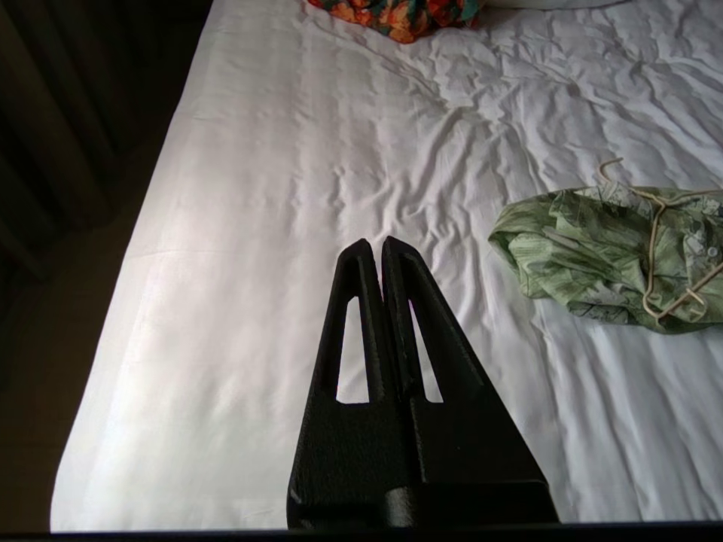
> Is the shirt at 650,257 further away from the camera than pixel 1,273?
No
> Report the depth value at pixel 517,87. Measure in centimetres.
Close to 88.5 cm.
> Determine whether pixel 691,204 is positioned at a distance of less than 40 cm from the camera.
No
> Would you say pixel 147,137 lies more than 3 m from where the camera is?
No
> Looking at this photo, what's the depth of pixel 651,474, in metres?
I'd estimate 0.508 m.
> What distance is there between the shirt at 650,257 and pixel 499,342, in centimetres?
Around 22.0 cm.
